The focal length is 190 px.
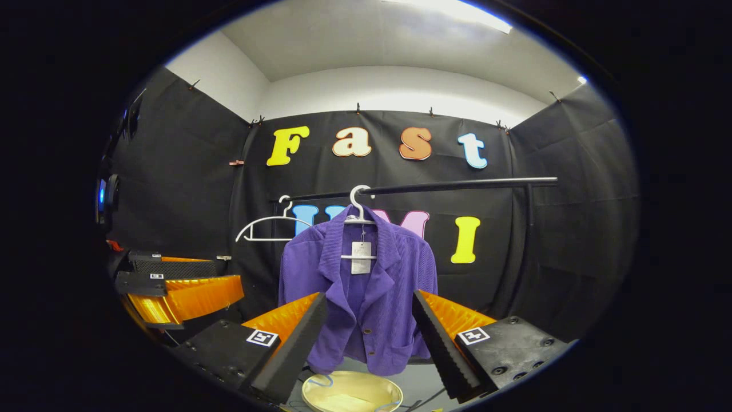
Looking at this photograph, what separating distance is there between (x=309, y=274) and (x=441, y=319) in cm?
34.9

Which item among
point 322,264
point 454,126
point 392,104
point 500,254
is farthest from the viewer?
point 392,104

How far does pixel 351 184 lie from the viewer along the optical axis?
3.198 feet

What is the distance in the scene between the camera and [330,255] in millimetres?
368

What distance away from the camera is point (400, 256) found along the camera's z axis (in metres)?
0.421

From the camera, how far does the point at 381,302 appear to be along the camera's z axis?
0.396 metres

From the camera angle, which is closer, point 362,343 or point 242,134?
point 362,343

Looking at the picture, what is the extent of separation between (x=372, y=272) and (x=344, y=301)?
0.100 metres

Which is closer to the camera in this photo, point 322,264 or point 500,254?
point 322,264

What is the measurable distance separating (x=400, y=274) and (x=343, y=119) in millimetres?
1104

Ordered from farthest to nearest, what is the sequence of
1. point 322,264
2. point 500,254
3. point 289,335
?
1. point 500,254
2. point 322,264
3. point 289,335

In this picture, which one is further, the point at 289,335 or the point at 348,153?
the point at 348,153

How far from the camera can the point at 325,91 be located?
56.72 inches

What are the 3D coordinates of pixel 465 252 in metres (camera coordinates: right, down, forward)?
(0.534, 0.258, 0.870)

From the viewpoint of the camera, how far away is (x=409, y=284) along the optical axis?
0.409m

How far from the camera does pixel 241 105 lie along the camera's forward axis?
112.3 centimetres

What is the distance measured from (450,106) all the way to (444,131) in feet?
2.129

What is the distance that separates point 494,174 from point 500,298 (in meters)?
0.920

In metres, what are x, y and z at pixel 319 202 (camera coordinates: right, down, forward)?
(-0.254, -0.048, 0.950)

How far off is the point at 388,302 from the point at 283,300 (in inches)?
10.25

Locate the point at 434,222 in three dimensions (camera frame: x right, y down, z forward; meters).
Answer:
(0.351, 0.071, 0.906)

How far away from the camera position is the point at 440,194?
3.097 feet

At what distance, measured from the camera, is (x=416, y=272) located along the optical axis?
1.353 ft
